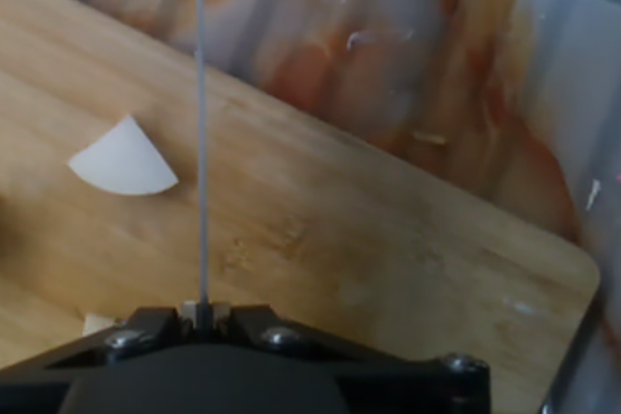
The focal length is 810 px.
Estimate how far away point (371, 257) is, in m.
0.334
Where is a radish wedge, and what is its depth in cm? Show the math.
Position in the image: (124, 165)
Edge pixels: (98, 138), (140, 194)
Size in pixels = √((140 - 98)² + (194 - 138)²) = 70 px
Physical size ≈ 2.9 cm
Depth = focal length · physical size / size in pixels = 810 · 2.9 / 70 = 33.6 cm
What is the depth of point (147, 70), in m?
0.341
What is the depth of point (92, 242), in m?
0.336
